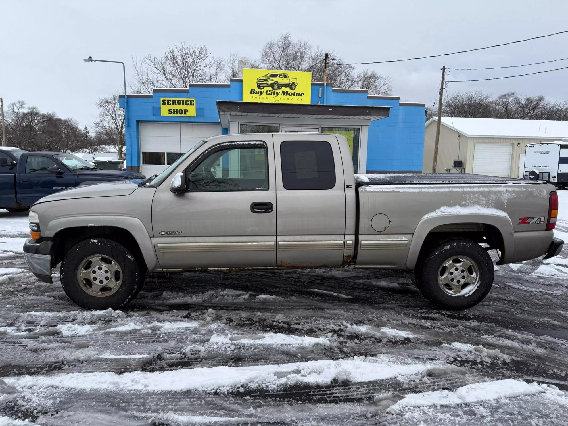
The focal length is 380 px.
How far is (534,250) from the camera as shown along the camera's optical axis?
166 inches

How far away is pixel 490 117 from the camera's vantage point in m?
54.7

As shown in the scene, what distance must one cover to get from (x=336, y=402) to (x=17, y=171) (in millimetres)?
10382

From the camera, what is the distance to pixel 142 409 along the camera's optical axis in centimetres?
257

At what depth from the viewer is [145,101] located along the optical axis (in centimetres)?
1845

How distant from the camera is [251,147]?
13.6 ft

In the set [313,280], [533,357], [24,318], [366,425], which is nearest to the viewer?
[366,425]

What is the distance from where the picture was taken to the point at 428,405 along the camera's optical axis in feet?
8.60

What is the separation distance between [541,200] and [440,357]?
7.22 feet

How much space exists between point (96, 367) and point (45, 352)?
0.60 meters

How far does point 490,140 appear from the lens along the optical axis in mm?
28562

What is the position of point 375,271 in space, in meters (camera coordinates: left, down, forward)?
(-1.40, 0.90, 5.81)

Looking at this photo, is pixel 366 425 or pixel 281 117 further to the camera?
pixel 281 117

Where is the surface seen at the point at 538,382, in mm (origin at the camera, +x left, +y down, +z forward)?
(-1958, 1306, 2918)

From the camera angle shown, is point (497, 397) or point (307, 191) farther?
point (307, 191)

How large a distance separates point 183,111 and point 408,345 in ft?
56.9

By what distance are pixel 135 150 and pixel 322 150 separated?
54.8 ft

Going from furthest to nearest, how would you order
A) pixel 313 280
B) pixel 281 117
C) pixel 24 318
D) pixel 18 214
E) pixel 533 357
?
1. pixel 281 117
2. pixel 18 214
3. pixel 313 280
4. pixel 24 318
5. pixel 533 357

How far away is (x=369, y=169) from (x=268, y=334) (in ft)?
53.6

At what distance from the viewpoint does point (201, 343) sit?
3.46 meters

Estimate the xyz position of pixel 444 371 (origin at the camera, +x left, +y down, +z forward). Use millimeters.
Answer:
(-1290, 1276, 3041)

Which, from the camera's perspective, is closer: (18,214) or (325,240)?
(325,240)

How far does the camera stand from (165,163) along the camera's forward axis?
19.2 metres
